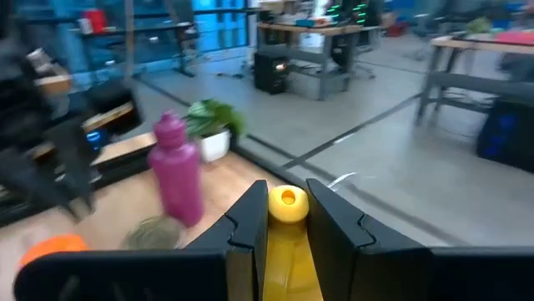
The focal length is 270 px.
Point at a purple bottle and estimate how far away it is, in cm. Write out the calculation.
Position in the image: (173, 157)
Opposite edges: (156, 176), (199, 162)
Size in the image = sqrt((199 - 156)**2 + (176 - 162)**2) = 45 px
Real size ~ 6.7 cm
Depth = focal length * real size / size in the image = 270 * 6.7 / 45 = 40.2 cm
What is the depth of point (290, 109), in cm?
316.5
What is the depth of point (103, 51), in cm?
402.9
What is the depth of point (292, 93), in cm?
369.9
